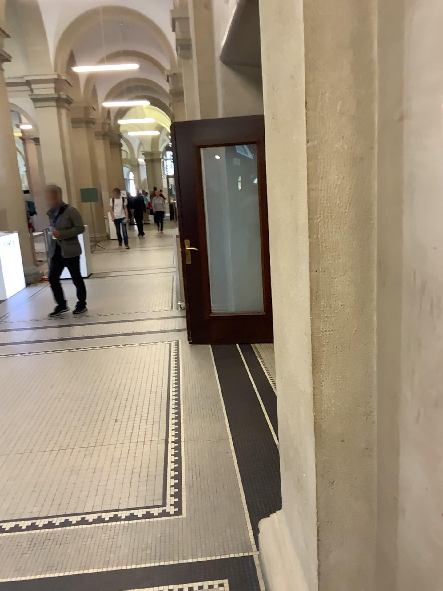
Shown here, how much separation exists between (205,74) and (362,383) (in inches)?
170

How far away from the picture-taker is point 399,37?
1022 mm

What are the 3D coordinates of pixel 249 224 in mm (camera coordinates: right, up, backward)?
(264, 689, -4852)

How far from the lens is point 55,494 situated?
2.62m

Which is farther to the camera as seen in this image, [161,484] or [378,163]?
[161,484]

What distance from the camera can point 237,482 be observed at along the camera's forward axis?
262 cm

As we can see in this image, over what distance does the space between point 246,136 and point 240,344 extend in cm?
200

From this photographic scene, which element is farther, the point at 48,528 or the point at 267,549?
the point at 48,528

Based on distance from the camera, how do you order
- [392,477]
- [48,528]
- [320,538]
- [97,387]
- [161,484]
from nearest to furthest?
[392,477]
[320,538]
[48,528]
[161,484]
[97,387]

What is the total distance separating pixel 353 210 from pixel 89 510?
2.05 metres

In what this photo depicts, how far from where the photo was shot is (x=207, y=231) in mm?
4938

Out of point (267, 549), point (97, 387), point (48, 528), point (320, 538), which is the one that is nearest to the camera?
point (320, 538)

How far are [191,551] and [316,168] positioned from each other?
1.77 meters

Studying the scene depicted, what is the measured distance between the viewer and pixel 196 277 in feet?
16.0

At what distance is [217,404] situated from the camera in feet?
11.8

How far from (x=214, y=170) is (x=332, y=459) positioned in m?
3.95

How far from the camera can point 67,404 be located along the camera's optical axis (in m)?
3.74

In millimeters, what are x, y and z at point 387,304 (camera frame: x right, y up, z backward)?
(400, -27, -1190)

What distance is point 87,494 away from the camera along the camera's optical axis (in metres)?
2.60

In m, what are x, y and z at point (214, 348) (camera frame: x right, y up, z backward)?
(-0.08, -0.54, -4.84)

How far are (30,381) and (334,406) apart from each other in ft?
11.7

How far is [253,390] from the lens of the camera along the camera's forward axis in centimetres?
377

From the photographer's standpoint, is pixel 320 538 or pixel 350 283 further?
pixel 320 538
